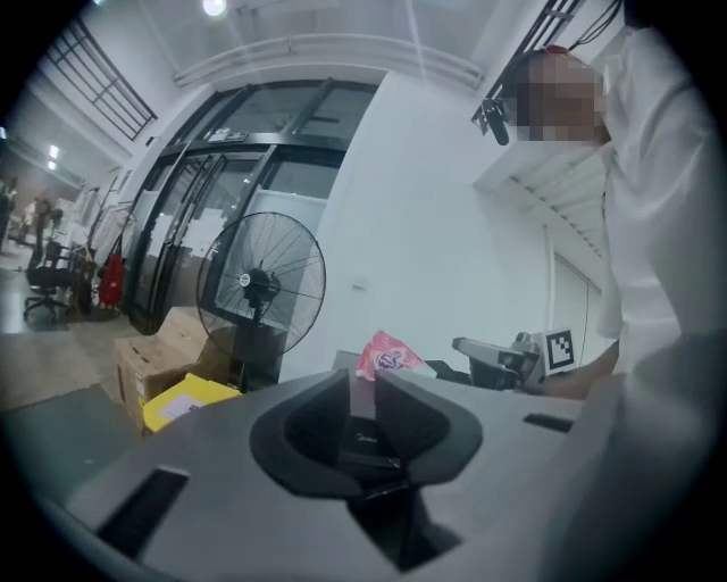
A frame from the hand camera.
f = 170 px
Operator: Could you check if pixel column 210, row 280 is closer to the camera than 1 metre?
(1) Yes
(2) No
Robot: 2
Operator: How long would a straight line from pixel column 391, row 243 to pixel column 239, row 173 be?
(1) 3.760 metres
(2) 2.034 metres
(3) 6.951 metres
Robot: 2
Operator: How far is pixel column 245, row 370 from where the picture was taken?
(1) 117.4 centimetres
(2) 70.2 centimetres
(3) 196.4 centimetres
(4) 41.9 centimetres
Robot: 1
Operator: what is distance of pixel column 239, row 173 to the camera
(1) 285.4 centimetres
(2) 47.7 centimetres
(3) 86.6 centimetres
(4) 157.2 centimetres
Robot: 4
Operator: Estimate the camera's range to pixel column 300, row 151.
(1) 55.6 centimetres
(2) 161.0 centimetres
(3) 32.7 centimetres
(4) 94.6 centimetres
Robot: 2
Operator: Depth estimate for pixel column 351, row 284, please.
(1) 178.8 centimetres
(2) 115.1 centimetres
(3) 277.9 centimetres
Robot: 2
